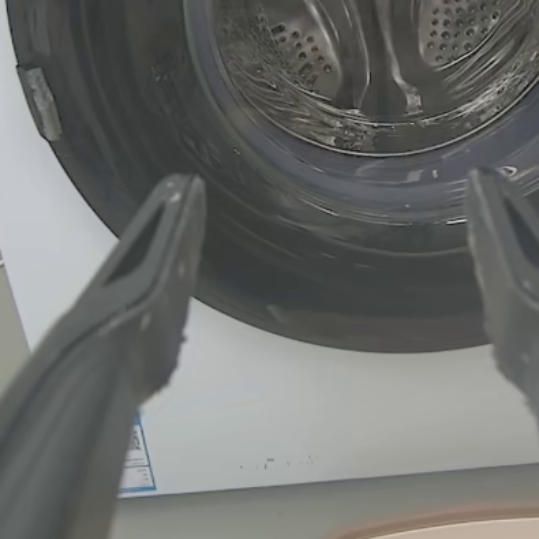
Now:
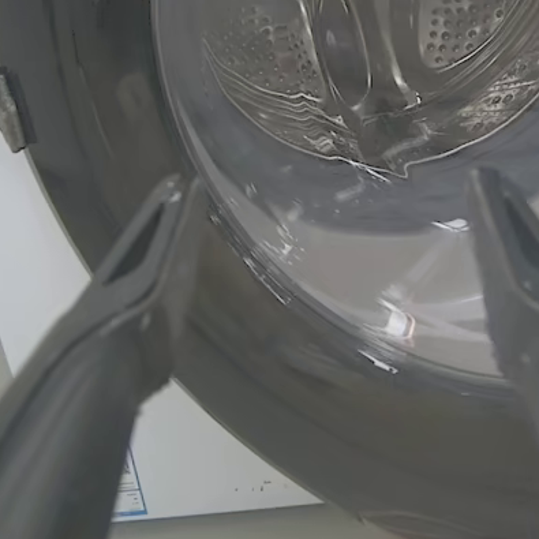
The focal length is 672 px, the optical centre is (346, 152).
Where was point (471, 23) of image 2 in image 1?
[469, 23]
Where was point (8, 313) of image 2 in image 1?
[31, 293]
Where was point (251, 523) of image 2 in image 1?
[256, 500]
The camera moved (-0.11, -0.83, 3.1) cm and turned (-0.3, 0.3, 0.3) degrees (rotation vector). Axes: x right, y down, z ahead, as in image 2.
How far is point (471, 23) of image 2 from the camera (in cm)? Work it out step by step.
Same point in image 1: (469, 23)
Lens distortion: small
Without the rotation = (469, 23) rotated by (0.3, -0.3, -0.3) degrees = (465, 19)
Parallax in x = 465 - 471 = -6 px, too small to triangulate
Estimated depth: about 46.4 cm
